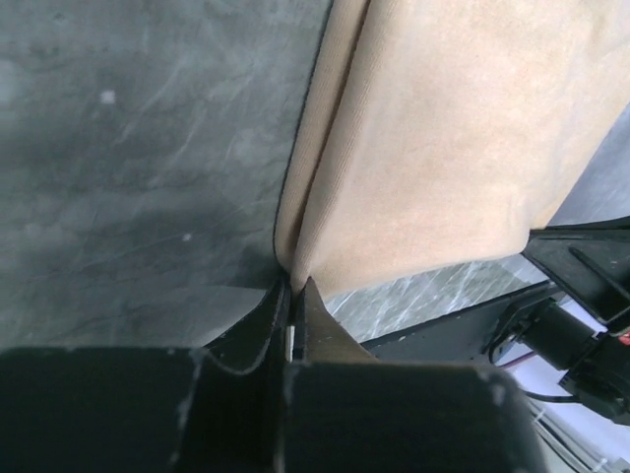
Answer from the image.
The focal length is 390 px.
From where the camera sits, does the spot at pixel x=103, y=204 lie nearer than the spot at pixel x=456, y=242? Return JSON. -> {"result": true}
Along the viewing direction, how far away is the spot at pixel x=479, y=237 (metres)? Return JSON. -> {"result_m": 0.224}
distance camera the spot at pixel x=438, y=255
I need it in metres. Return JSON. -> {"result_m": 0.206}
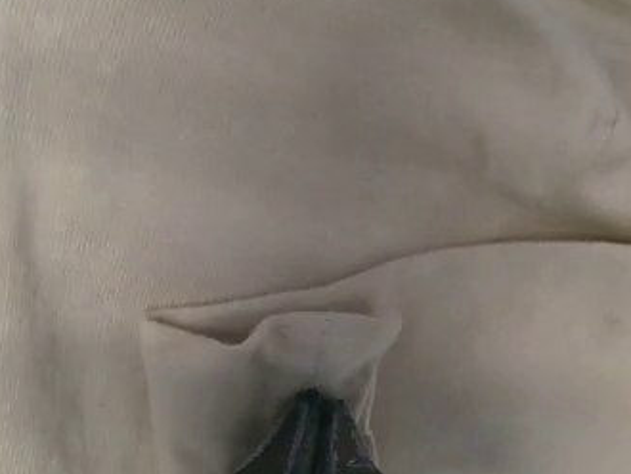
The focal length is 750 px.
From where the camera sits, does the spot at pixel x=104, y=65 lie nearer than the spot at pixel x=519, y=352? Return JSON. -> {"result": true}
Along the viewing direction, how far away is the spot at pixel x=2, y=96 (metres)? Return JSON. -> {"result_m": 0.118}
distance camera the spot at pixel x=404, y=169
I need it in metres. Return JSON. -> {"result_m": 0.137}
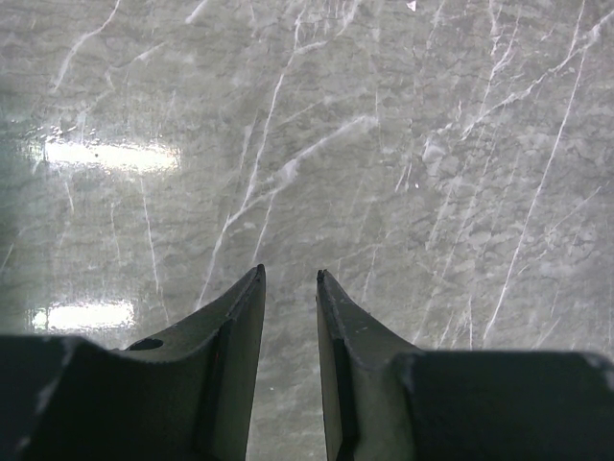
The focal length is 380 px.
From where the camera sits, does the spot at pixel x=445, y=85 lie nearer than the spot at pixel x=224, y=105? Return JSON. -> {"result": false}
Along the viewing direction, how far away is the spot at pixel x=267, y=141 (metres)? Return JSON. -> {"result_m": 0.297}
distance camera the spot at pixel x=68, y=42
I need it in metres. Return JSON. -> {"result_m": 0.249}
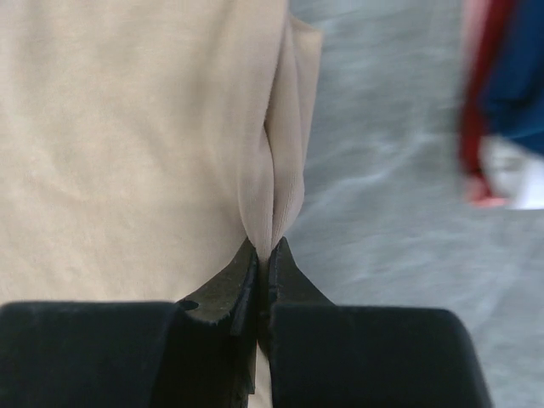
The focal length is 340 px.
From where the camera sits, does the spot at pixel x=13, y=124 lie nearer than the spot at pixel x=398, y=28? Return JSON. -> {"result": true}
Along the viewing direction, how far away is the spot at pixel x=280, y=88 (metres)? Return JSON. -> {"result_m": 0.161}
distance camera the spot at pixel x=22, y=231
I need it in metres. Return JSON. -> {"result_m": 0.160}
